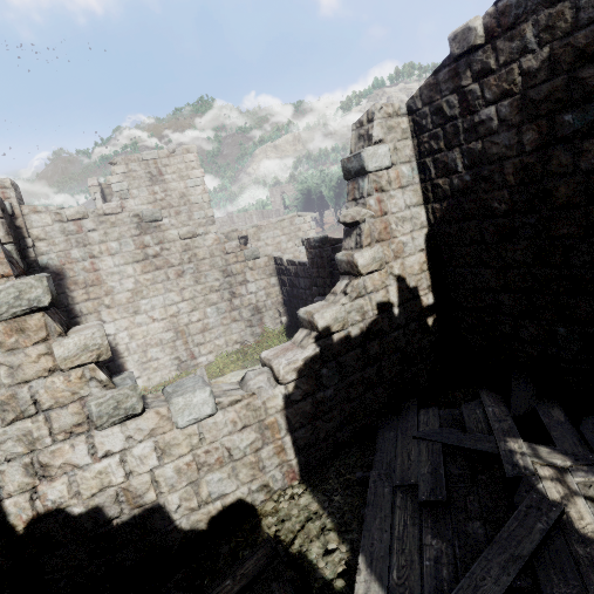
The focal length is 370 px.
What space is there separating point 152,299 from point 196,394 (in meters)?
9.35

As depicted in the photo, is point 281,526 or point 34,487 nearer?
point 34,487

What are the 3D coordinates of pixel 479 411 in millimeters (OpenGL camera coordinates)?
(3366, -2092, -7014)

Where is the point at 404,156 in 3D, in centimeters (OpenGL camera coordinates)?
(228, 299, -781)

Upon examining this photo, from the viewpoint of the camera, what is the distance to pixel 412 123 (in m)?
7.73

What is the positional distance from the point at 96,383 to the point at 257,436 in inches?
108

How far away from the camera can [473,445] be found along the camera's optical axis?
6.15 metres

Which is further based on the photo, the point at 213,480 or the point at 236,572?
the point at 213,480

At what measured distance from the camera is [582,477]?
507cm

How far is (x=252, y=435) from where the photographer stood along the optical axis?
6.59 meters

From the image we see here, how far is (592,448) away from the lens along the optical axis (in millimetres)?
5459

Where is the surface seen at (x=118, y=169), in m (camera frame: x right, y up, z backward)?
(-8.70, 6.29, -18.04)

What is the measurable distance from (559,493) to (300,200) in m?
60.7

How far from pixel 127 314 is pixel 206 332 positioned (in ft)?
10.2

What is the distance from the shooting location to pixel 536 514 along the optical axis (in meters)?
4.61

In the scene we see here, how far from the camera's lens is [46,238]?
504 inches

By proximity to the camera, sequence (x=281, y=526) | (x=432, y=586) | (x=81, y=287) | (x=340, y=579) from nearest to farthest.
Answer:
(x=432, y=586)
(x=340, y=579)
(x=281, y=526)
(x=81, y=287)

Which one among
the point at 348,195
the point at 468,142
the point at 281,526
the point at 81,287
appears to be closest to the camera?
the point at 281,526

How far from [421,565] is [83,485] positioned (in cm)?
465

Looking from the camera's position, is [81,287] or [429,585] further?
[81,287]

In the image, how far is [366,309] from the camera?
7567 millimetres

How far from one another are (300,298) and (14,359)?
10924 mm

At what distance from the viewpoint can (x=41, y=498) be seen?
5.27m
